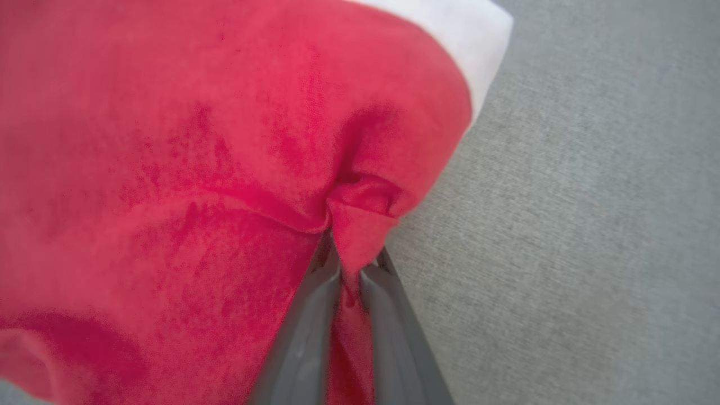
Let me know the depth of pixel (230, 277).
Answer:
10.1 centimeters
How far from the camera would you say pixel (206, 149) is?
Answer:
10.9 centimeters
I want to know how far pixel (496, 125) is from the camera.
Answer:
11.8 centimeters
